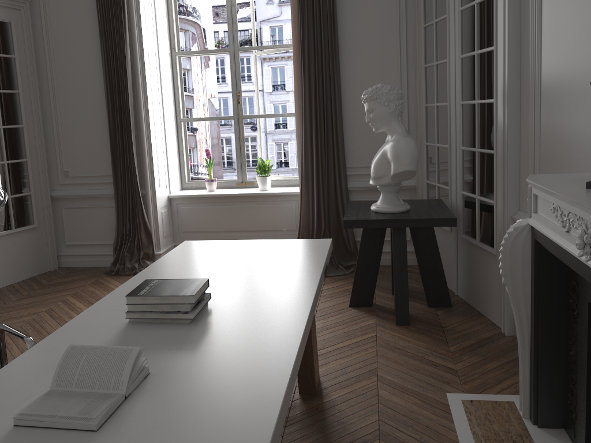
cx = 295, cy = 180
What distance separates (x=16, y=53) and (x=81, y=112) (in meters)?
0.79

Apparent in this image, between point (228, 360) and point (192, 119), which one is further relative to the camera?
point (192, 119)

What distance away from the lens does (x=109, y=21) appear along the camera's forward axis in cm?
496

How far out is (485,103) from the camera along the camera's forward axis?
3414 mm

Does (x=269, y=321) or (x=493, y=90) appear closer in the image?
(x=269, y=321)

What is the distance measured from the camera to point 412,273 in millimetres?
4640

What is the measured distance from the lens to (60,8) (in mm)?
5086

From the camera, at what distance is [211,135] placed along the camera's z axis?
8563 mm

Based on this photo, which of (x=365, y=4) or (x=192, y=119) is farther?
(x=192, y=119)

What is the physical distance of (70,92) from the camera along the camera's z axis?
5.19 meters

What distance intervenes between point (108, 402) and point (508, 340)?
2.69 m

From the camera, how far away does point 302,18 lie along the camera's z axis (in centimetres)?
468

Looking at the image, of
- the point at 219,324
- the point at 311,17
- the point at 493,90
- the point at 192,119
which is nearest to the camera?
the point at 219,324

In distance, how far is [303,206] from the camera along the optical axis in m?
4.89

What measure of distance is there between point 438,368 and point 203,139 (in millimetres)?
6375

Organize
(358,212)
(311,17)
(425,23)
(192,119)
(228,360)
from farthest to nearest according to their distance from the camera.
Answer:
(192,119), (311,17), (425,23), (358,212), (228,360)

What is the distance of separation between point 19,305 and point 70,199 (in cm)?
135

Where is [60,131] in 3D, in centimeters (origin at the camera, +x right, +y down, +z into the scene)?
(-242, -50, 525)

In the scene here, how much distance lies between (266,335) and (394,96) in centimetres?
232

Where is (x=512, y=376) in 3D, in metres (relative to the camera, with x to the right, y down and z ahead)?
(1.18, 1.07, 2.78)

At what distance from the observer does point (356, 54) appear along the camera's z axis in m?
4.73

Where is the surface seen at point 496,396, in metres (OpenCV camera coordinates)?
(1.02, 1.10, 2.60)

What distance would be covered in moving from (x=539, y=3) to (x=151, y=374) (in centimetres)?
272
